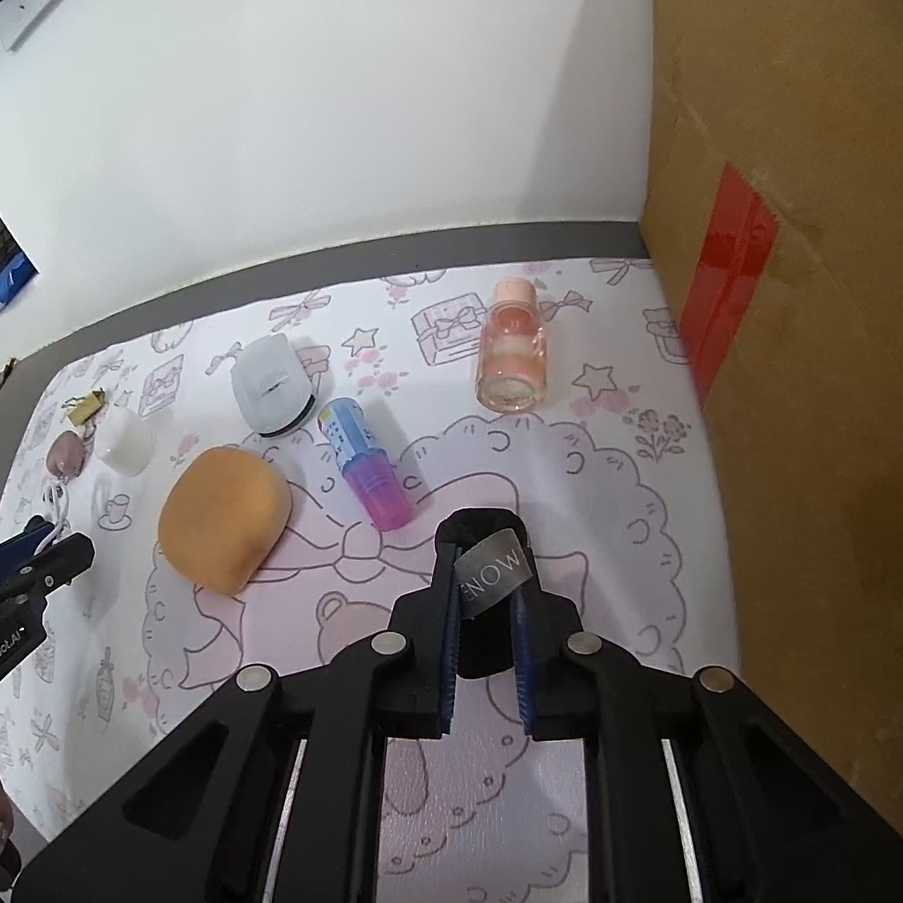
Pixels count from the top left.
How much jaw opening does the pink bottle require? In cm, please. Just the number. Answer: 3
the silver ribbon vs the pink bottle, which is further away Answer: pink bottle
